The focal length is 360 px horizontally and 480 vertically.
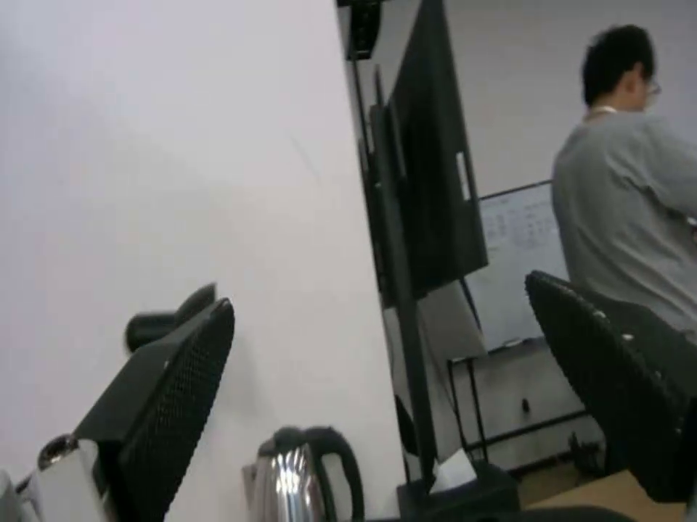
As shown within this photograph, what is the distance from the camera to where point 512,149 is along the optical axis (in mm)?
2984

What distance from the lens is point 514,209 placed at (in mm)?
2865

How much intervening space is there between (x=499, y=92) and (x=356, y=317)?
2900mm

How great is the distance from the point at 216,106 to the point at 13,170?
378mm

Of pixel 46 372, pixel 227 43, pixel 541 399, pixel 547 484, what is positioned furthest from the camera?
pixel 541 399

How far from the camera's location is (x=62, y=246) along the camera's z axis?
0.652 m

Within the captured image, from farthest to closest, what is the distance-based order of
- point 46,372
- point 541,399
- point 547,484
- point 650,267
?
1. point 541,399
2. point 547,484
3. point 650,267
4. point 46,372

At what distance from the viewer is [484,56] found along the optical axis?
3.074m

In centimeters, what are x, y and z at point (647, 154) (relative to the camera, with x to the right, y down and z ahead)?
(91.9, -25.5, 108.4)

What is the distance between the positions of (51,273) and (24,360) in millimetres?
122

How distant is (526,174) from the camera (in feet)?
9.723

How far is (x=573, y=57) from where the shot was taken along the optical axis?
124.02 inches

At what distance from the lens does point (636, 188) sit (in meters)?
1.088

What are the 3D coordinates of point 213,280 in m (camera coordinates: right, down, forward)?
(-0.269, 0.024, 0.696)

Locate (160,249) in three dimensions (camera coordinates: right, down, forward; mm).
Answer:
(-370, -22, 684)

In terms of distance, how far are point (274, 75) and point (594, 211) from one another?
1.049m

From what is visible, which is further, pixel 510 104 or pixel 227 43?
pixel 510 104

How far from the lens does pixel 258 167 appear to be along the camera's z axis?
73.6 centimetres

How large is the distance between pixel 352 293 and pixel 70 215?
55.3 cm

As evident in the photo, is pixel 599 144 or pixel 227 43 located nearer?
pixel 227 43

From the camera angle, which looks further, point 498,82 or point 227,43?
point 498,82

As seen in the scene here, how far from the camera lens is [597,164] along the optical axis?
44.46 inches

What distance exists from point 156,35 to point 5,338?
513mm
